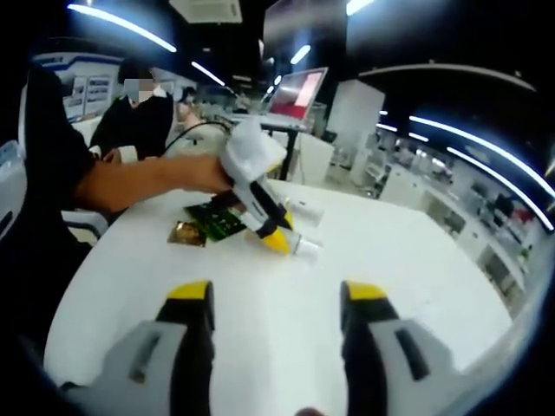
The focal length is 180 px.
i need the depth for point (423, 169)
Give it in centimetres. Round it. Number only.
379
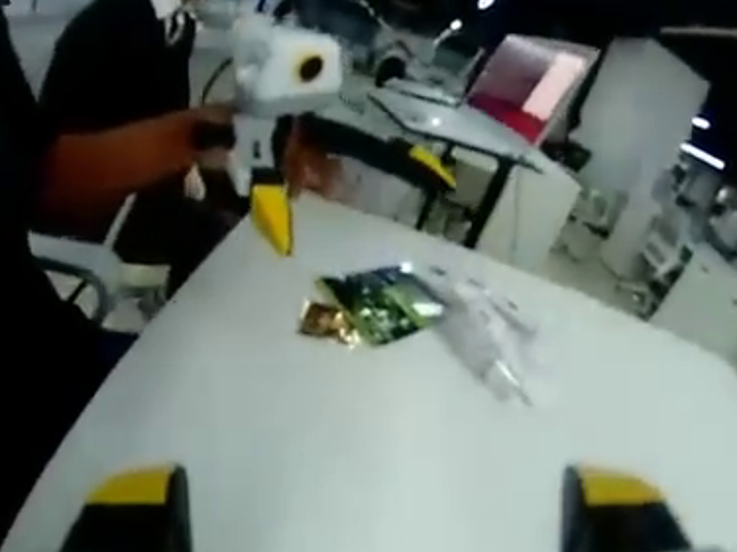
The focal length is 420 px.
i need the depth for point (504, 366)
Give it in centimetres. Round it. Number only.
41
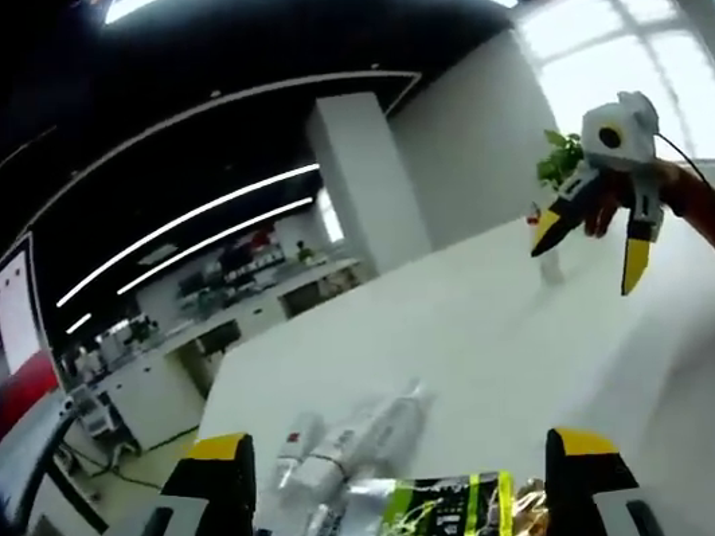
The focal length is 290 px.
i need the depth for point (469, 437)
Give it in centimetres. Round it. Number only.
21
